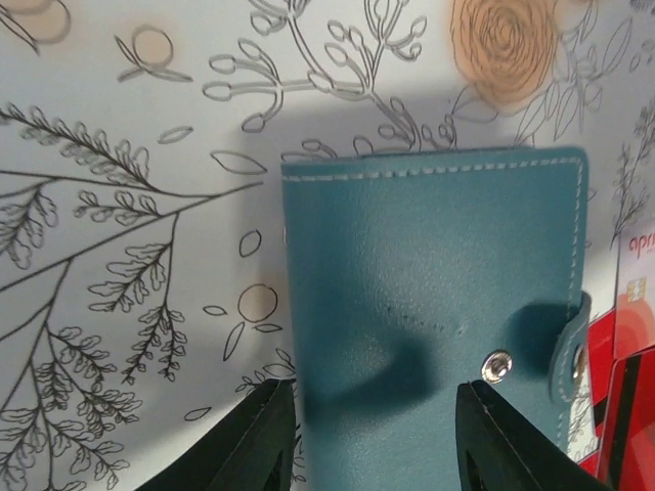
Camera-to-snap at 496,365 range (meters)? Answer in a sentence.
The snap at 496,365 appears at a camera distance of 0.099 m.

Looking at this photo, what's the depth of the holder at 425,265 (meters)? Answer in a sentence.
The estimated depth of the holder at 425,265 from the camera is 0.087 m.

what is distance of the spot at pixel 561,342 to the camera
Measure in meters. Answer in a sentence.
The distance from the camera to the spot at pixel 561,342 is 0.100 m.

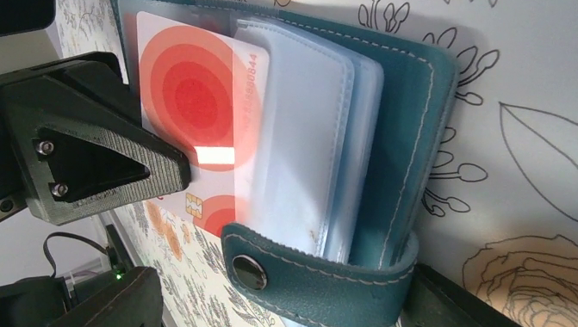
Camera-to-spot at pixel 488,39 range (meters)? Answer in a sentence.
The spot at pixel 488,39 appears at a camera distance of 0.068 m.

Looking at this photo, what's the depth of the pale card at 199,107 (meters)? Answer in a sentence.
The estimated depth of the pale card at 199,107 from the camera is 0.131 m.

what is distance of the spot at pixel 270,249 to the camera
Measure in meters. Answer in a sentence.
The distance from the camera to the spot at pixel 270,249 is 0.073 m.

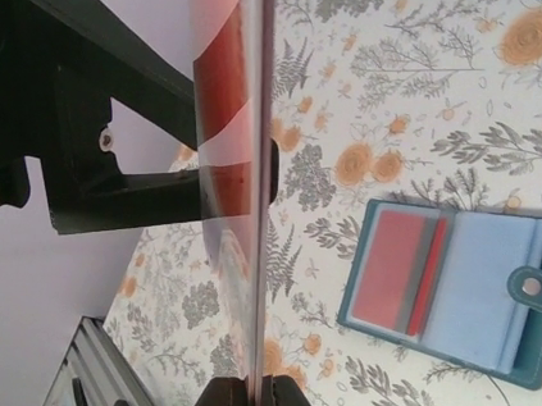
Camera-to-red card at 395,268 range (meters)? Answer in a sentence.
The red card at 395,268 appears at a camera distance of 0.409 m.

Looking at this photo, what's the depth of the spot at pixel 89,94 (meters)? Answer in a sentence.
The estimated depth of the spot at pixel 89,94 from the camera is 0.143 m.

what is distance of the spot at pixel 395,39 to the camera
Measure in meters. Answer in a sentence.
The distance from the camera to the spot at pixel 395,39 is 0.518 m.

